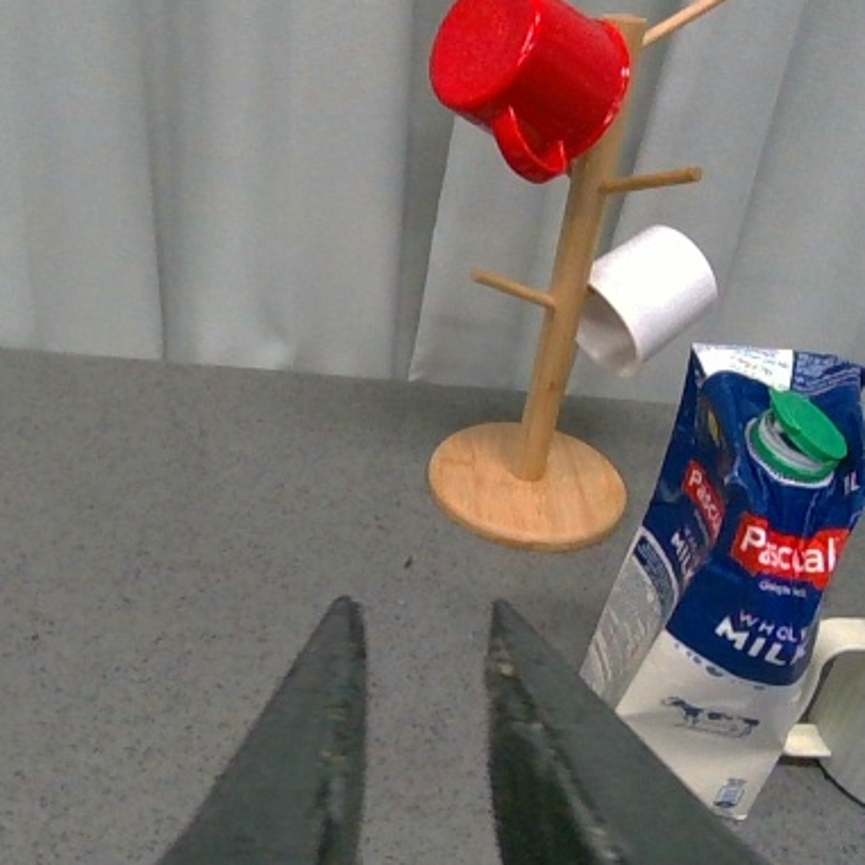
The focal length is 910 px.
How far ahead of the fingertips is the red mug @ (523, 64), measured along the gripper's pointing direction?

Roughly 35.4 centimeters.

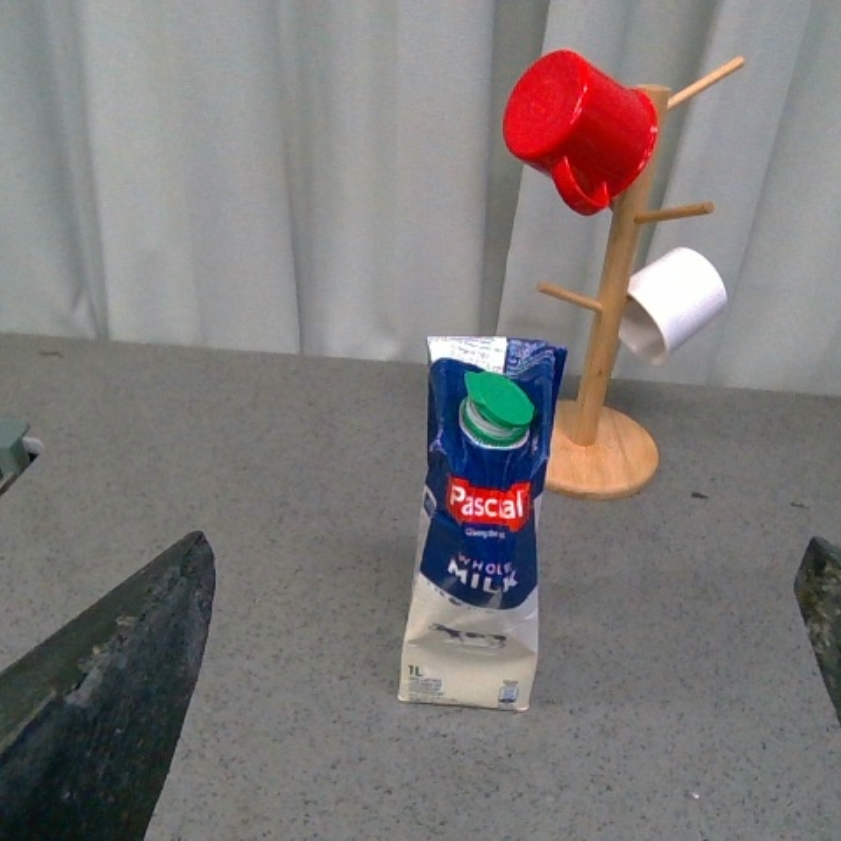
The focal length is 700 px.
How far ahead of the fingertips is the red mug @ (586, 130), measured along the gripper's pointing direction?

Roughly 35.5 centimeters.

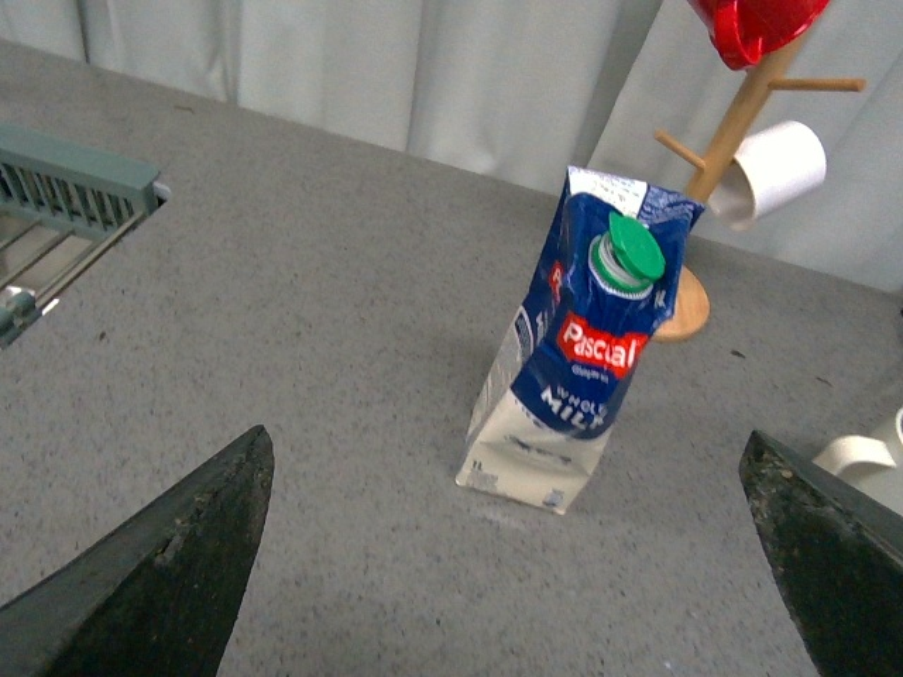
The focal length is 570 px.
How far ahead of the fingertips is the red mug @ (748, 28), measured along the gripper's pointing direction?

Roughly 30.1 centimeters.

